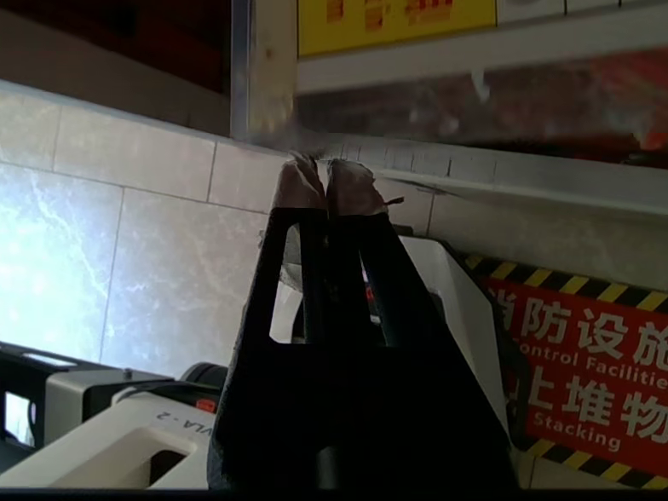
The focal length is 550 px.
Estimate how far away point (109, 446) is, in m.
0.471
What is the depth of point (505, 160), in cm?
33.2
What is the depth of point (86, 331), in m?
1.819
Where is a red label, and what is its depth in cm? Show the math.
Pixel: (628, 363)
Endpoints: (580, 450), (612, 303)
Span in pixels = sqrt((612 - 580)**2 + (450 - 303)**2) = 150 px
True span ~ 31.0 cm
Depth = focal length * true span / span in pixels = 550 * 31.0 / 150 = 113.7 cm
